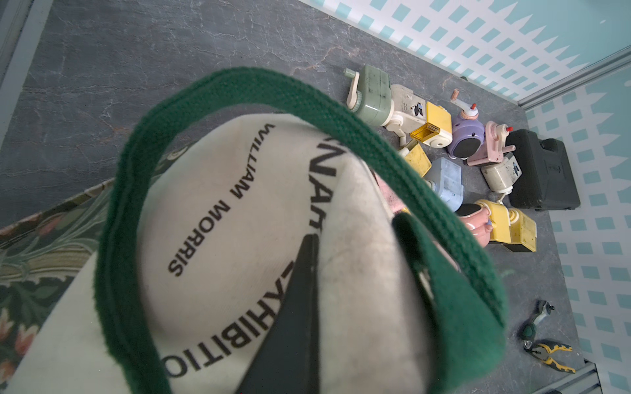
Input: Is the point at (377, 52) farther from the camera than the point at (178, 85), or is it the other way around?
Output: the point at (377, 52)
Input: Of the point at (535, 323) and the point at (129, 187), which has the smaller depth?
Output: the point at (129, 187)
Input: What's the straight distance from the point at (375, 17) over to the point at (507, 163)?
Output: about 44.3 centimetres
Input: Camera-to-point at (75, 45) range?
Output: about 26.0 centimetres
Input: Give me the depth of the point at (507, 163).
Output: about 52.8 centimetres
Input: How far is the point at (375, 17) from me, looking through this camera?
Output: about 48.0 centimetres
